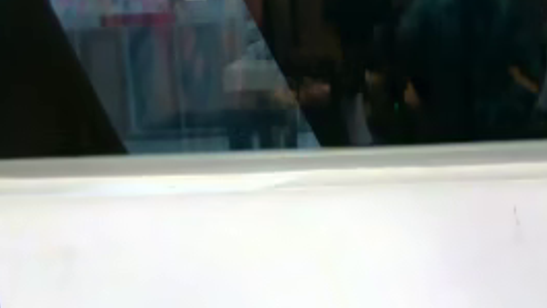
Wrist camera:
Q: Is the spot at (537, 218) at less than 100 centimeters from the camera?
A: yes
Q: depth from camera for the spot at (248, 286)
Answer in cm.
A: around 72.1 centimeters
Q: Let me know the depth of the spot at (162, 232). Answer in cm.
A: around 71.7 centimeters
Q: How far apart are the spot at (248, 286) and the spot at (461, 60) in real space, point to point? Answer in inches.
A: around 12.6 inches
